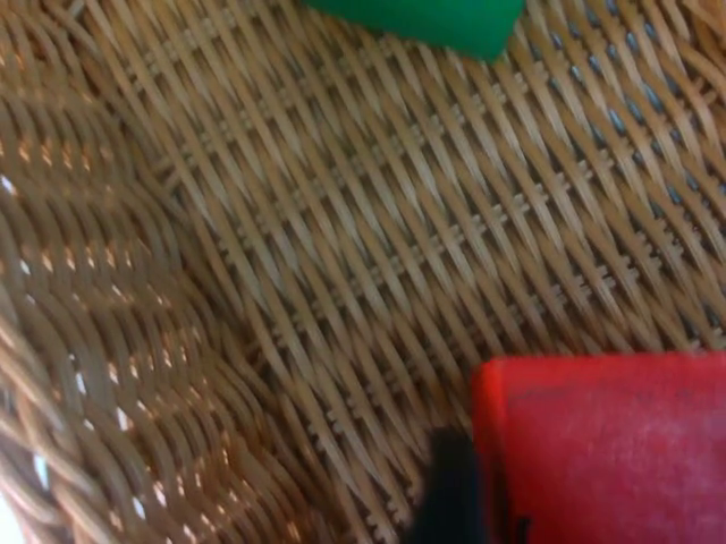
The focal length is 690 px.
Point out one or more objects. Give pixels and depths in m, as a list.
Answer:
- red cube (602,449): 0.101 m

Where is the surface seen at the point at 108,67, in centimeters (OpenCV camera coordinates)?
(-6.3, -5.3, 17.1)

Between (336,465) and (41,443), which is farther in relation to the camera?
(336,465)

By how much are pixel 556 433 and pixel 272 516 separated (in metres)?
0.068

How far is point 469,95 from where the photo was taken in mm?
167

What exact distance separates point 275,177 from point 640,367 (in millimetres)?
96

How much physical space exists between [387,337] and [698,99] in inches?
3.58

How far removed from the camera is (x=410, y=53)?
170 mm

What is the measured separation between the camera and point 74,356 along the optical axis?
0.391 feet

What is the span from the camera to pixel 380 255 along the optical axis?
16.2 cm

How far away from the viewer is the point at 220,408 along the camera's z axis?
14.6 centimetres

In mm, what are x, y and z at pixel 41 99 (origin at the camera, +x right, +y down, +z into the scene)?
(-70, -40, 151)

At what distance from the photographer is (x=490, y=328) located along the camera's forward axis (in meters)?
0.159

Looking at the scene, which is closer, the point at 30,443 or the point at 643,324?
the point at 30,443

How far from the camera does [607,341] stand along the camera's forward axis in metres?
0.157

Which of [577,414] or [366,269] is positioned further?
[366,269]

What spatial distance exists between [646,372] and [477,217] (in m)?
0.069

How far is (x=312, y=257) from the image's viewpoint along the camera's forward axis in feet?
0.541
